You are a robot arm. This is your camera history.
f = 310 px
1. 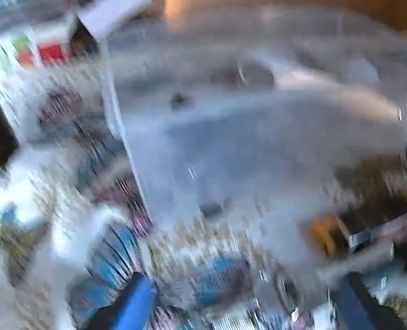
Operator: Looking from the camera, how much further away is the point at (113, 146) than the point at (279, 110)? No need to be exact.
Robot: Roughly 0.08 m.
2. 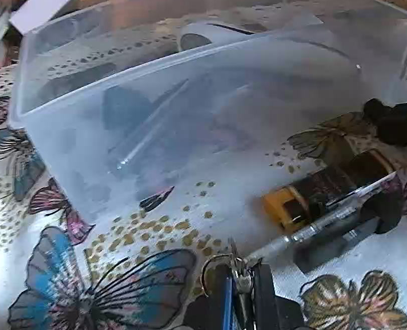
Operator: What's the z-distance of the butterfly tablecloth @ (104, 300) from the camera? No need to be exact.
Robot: It's 0.12 m away.
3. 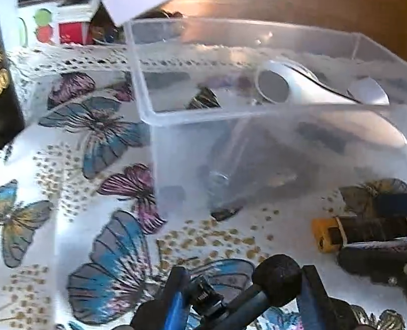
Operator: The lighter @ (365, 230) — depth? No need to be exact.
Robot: The lighter @ (365, 230) sits about 0.17 m away.
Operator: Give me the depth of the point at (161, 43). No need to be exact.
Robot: 0.28 m from the camera.
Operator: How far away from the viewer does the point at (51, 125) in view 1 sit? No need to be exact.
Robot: Approximately 0.25 m.
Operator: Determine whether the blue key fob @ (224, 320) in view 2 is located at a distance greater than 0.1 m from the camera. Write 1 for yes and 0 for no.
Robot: 0
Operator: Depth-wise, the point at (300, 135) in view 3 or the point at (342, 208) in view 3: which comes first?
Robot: The point at (300, 135) in view 3 is closer.
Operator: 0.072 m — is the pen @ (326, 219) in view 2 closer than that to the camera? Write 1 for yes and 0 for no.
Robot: 0
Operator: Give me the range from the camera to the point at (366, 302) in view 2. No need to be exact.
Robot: Around 0.11 m.
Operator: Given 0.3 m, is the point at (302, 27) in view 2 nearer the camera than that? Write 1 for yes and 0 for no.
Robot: 1
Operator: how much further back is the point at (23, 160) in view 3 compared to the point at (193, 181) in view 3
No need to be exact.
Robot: By about 0.04 m.
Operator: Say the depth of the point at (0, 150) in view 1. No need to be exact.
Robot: Roughly 0.22 m from the viewpoint.
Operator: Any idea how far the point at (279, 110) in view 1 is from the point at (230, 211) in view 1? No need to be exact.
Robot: roughly 0.07 m
